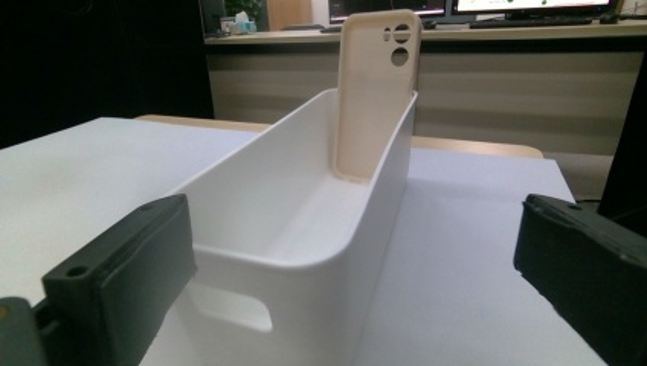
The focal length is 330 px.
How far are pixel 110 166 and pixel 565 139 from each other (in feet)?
5.213

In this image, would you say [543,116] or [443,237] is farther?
[543,116]

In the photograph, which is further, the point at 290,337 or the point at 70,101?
the point at 70,101

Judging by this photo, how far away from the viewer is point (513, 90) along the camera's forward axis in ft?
4.414

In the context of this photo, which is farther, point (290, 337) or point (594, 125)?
point (594, 125)

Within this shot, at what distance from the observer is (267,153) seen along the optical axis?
0.249 metres

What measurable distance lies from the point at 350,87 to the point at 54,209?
0.342 m

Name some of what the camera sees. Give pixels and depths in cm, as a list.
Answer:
- case (377, 90): 33.5 cm

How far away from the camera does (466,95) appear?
1.416 meters

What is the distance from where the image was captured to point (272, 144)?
0.253 m

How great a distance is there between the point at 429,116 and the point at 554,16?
67.0cm

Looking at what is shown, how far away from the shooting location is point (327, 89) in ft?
5.272

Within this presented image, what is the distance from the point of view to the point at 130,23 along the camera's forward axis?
1.415m

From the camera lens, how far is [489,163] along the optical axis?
15.31 inches

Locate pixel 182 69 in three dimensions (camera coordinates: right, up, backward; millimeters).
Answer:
(-615, 494, -1446)

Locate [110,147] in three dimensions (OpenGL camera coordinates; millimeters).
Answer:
(-335, 55, -520)

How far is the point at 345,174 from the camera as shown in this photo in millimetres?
370

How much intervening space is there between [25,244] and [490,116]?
1.536 metres
